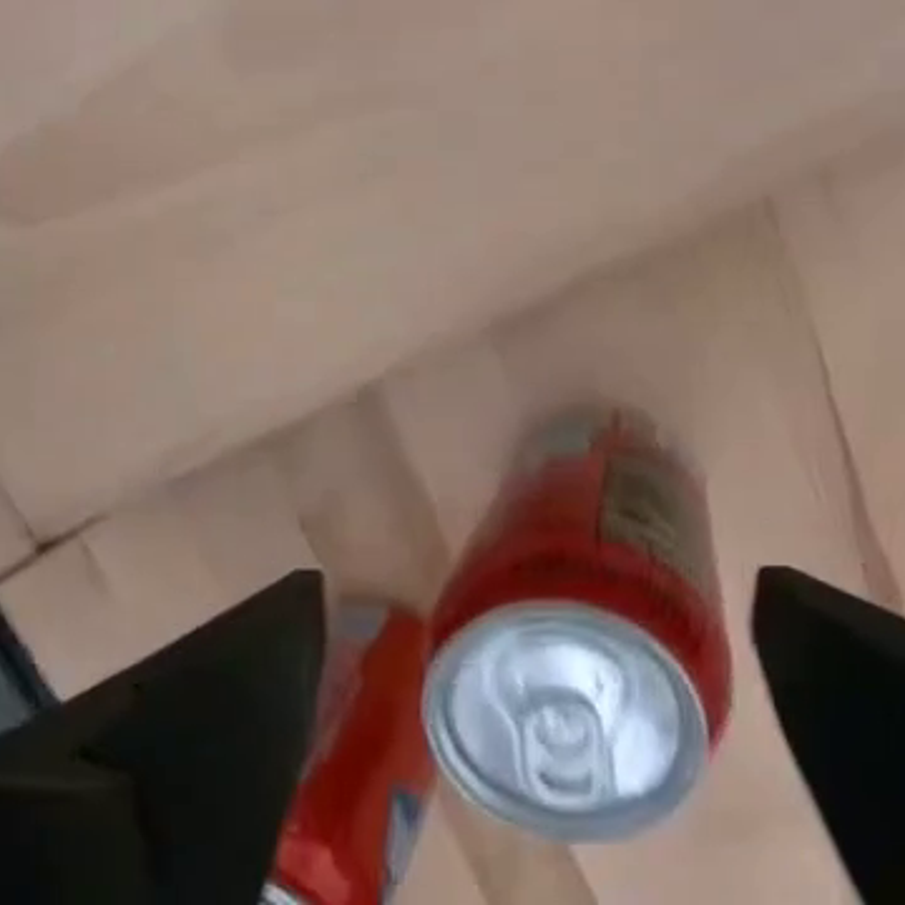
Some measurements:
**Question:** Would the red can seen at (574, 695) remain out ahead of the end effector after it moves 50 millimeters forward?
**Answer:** No

